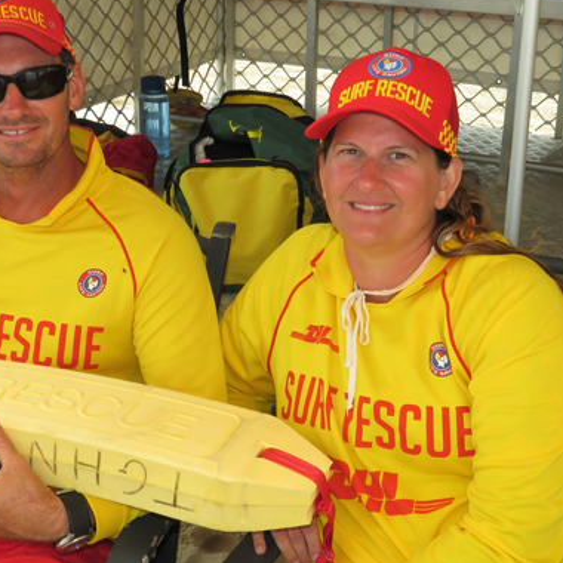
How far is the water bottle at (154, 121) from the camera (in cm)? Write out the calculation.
Opposite edges: (157, 75), (158, 156)
Actual span ≈ 32.1 cm
Span in the image = √((158 − 157)² + (156 − 75)²) = 81 px
Focal length ≈ 850 px
Depth = focal length × actual span / span in the image = 850 × 32.1 / 81 = 336.9 cm
